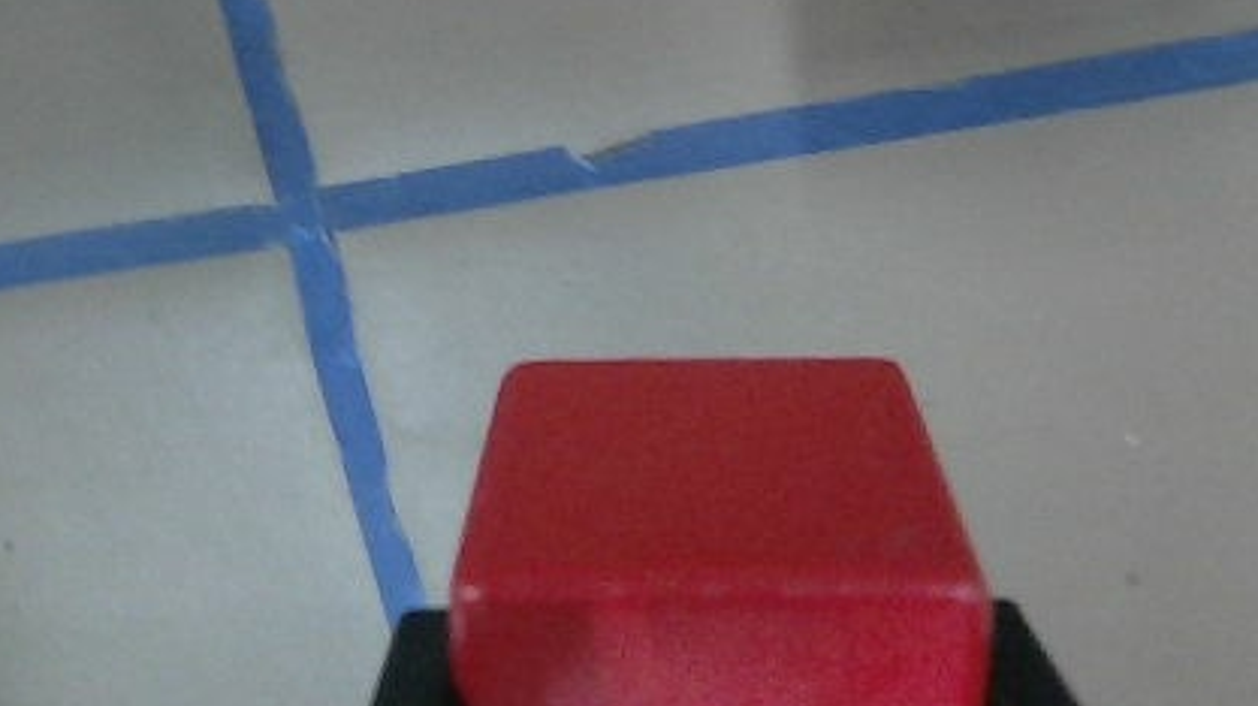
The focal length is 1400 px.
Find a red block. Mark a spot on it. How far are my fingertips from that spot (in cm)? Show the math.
Where the fingertips would meet: at (704, 684), depth ≈ 16.0 cm
Red block: at (725, 604), depth ≈ 12.7 cm
Ahead = object depth − fingertip depth = 12.7 − 16.0 = -3.3 cm
Right of the fingertips ≈ -0.1 cm
Down from the fingertips ≈ -1.9 cm
Straight-line distance = √(ahead² + right² + down²) = √((-3.3)² + (-0.1)² + (-1.9)²) = 3.8 cm
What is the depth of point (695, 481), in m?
0.144
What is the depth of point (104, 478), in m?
0.306
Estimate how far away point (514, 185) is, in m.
0.272
